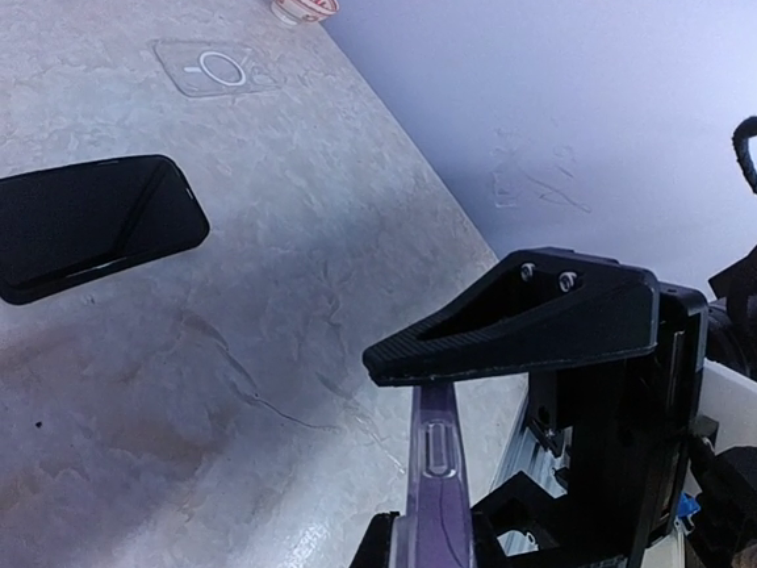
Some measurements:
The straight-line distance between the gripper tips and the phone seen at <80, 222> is 9.7 in.
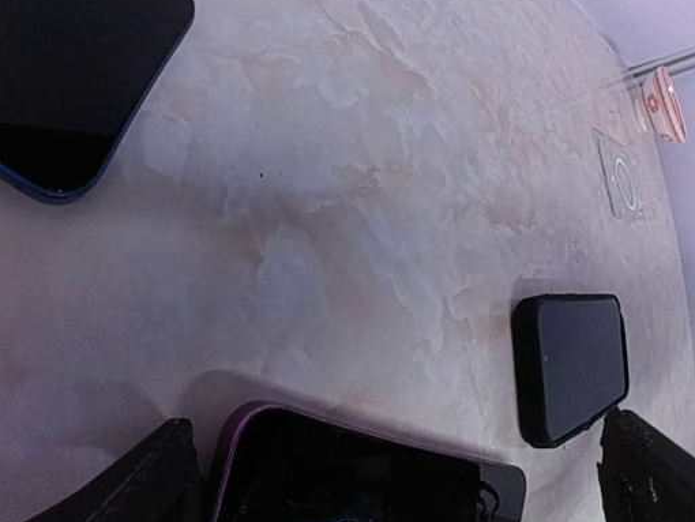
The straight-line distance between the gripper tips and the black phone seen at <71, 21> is 4.8 in.
